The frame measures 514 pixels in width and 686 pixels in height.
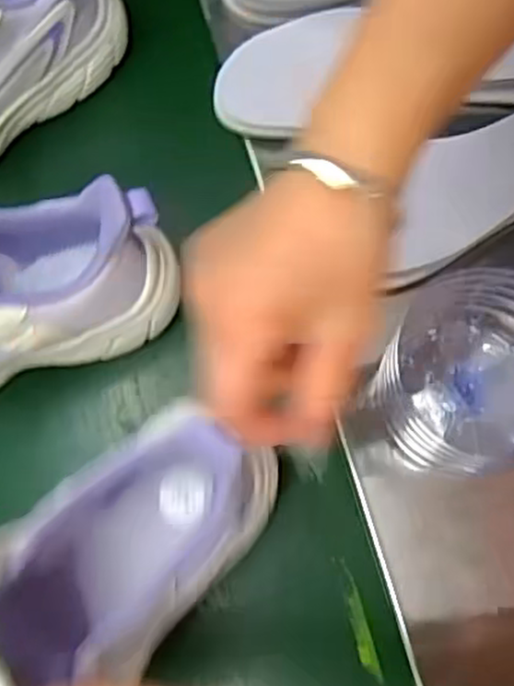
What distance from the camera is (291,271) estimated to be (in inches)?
9.40

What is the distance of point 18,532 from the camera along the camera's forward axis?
1.097ft

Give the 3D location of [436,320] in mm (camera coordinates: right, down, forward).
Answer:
(114, -14, 460)

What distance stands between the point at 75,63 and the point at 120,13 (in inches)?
2.21

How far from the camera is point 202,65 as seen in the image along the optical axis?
57.1 centimetres

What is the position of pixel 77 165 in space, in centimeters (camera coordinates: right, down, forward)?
(-13.6, -13.4, 55.4)

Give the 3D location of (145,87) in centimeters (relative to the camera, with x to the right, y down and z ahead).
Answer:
(-8.6, -19.5, 55.9)

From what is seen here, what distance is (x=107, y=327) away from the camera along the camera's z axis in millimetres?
456

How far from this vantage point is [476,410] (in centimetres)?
43.3

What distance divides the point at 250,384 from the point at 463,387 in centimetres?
23.4

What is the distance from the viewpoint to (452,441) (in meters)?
0.433

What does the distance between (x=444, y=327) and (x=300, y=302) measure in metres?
0.242

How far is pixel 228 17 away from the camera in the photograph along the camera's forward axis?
53.4 cm

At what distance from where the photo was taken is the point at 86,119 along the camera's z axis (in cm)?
54.9

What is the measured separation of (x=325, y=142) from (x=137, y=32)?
36.3cm

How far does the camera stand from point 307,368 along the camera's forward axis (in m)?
0.257

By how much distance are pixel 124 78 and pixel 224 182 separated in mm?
107
